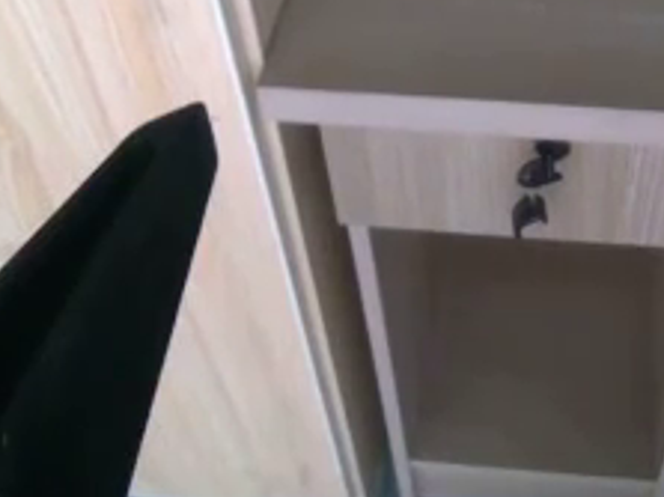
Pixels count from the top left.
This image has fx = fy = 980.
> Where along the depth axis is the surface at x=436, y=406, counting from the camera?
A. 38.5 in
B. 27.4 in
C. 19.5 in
A
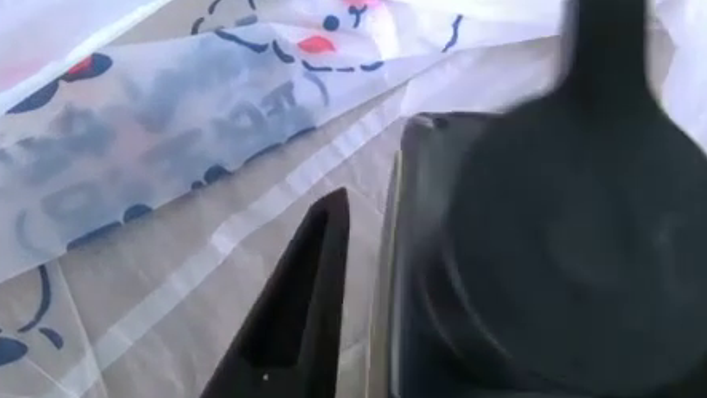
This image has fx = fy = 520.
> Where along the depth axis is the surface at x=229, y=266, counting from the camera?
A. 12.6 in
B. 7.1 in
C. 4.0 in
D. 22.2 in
B
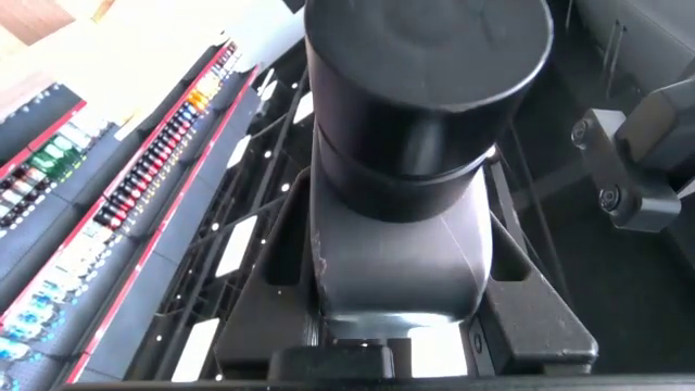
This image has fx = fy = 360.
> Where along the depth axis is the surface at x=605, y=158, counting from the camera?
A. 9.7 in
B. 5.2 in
A
